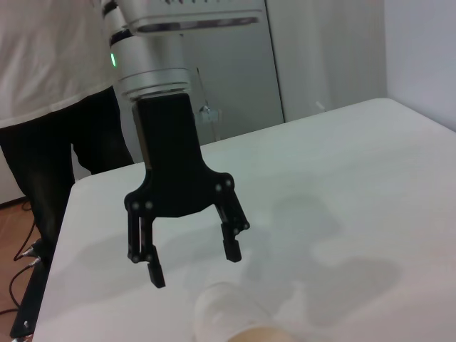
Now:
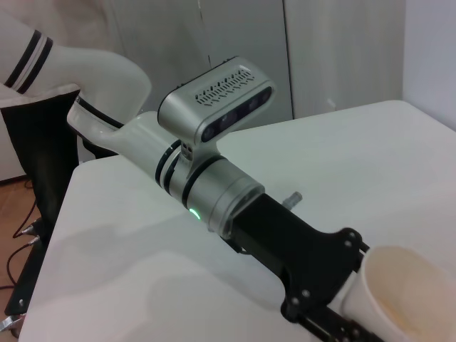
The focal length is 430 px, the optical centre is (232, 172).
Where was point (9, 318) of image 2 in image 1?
[15, 340]
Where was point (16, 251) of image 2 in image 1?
[18, 273]
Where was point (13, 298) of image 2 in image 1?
[18, 320]
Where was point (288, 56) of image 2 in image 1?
[275, 62]
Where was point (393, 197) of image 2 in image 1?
[384, 192]
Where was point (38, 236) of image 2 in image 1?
[38, 257]
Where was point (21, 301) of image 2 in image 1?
[25, 322]
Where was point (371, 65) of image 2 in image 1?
[355, 66]
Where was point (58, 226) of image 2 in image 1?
[60, 242]
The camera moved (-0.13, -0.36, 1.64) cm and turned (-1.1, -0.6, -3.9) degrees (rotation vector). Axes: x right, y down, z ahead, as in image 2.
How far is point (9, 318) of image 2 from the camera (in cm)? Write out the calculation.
Same point in image 1: (15, 340)
Lens distortion: small
Corrected for the turn = (15, 340) rotated by (1.1, 0.6, 3.9) degrees = (12, 315)
Shift in x = 12 - 9 = 3 px, too small to triangulate
Estimated depth ≈ 145.8 cm
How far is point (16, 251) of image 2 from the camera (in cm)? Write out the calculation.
Same point in image 1: (18, 273)
Lens distortion: small
Corrected for the turn = (18, 273) rotated by (1.1, 0.6, 3.9) degrees = (18, 249)
Shift in x = 18 - 16 = 2 px, too small to triangulate
Estimated depth ≈ 192.6 cm
